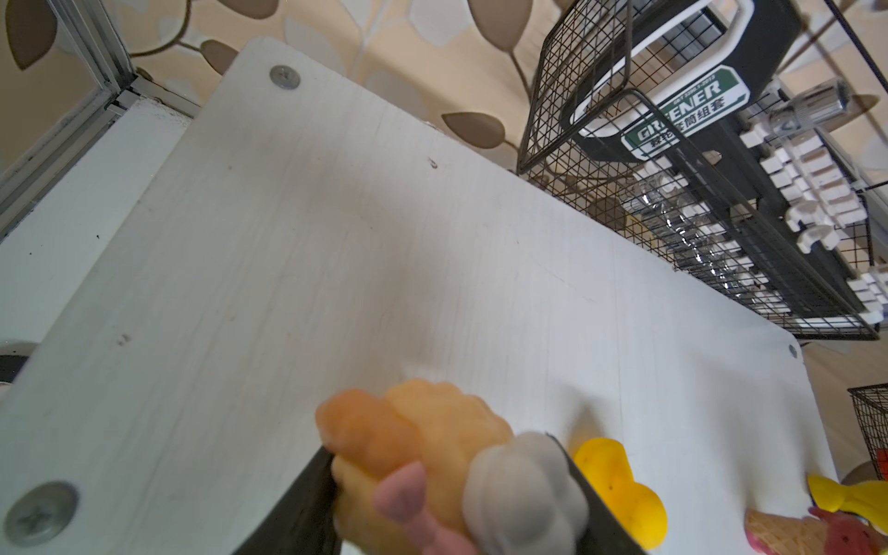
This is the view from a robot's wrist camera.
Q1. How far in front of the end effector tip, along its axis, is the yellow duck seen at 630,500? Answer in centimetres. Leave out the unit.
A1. 1.4

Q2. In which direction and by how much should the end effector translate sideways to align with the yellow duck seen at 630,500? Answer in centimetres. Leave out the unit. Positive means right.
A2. 7.9

